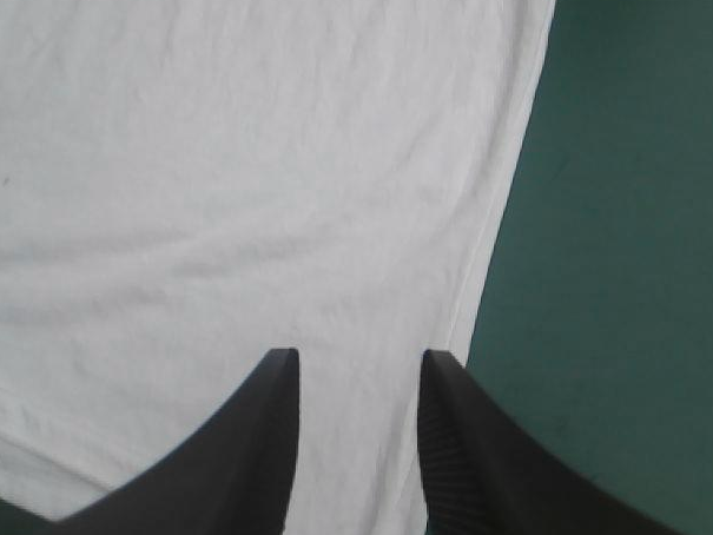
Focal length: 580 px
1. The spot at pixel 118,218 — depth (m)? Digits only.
0.344
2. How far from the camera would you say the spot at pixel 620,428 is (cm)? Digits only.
26.4
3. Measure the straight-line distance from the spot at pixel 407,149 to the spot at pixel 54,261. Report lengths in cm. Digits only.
21.5
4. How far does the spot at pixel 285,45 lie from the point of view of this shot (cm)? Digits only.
35.8
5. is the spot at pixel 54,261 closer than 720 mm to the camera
Yep
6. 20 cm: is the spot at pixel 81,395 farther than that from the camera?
Yep
